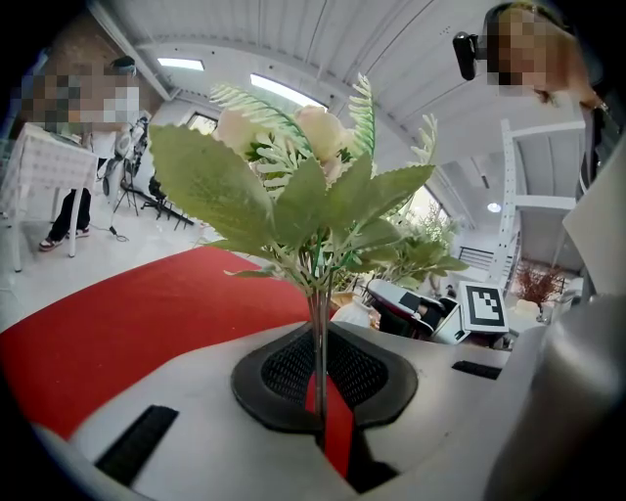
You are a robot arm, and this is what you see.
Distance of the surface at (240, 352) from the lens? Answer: 62 mm
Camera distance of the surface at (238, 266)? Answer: 414 mm
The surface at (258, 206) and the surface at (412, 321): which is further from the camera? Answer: the surface at (412, 321)
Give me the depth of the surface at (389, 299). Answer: 180 mm
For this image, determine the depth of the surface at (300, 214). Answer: 89 mm
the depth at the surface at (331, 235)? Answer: 96 mm
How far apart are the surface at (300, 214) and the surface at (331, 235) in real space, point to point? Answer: 24 mm
